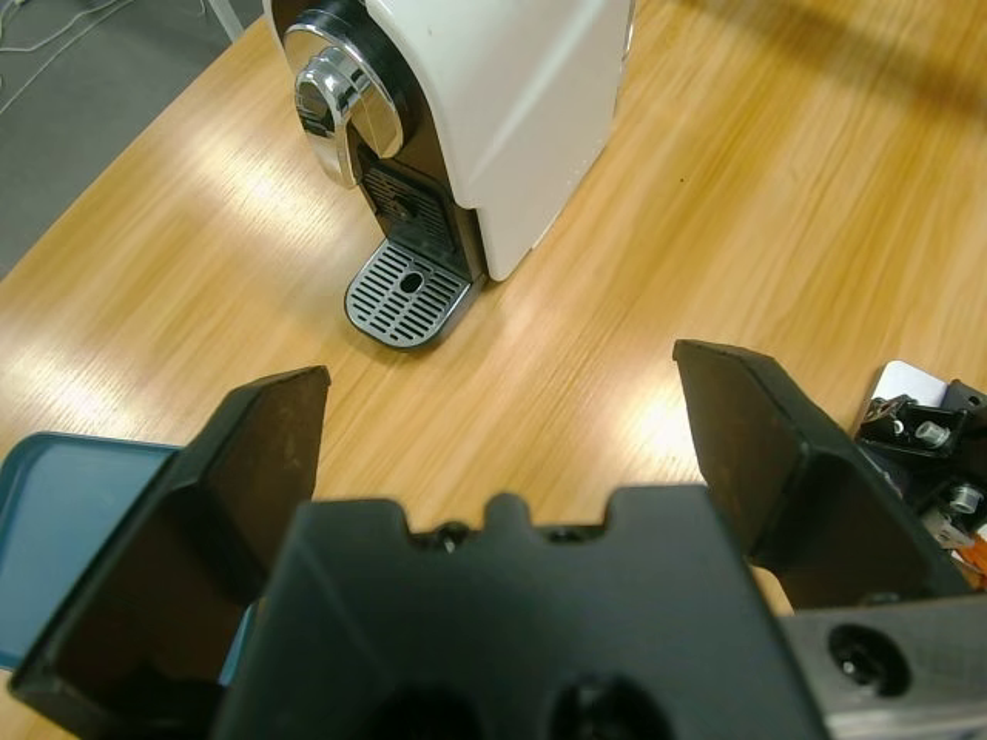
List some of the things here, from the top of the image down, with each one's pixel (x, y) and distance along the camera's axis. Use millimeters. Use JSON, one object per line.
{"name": "white coffee machine", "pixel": [466, 128], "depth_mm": 225}
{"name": "blue plastic tray", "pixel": [62, 497], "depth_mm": 346}

